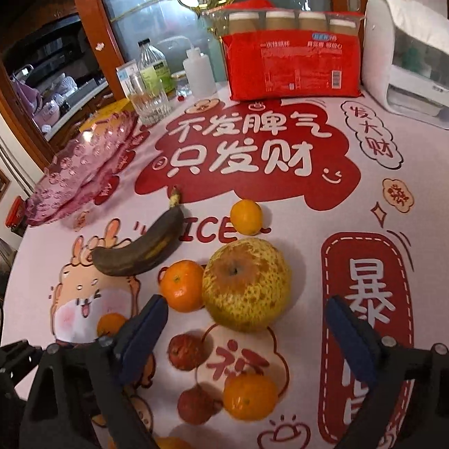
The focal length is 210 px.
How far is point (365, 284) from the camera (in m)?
0.173
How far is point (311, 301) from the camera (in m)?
0.175
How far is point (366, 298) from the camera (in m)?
0.166
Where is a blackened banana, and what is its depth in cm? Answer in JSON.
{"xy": [139, 250], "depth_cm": 19.1}
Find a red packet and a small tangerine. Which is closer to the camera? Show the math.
Red packet: pixel (294, 66), depth ≈ 29.2 cm
Small tangerine: pixel (246, 217), depth ≈ 19.5 cm
Comparison: 19.5 < 29.2
Closer to the camera: small tangerine
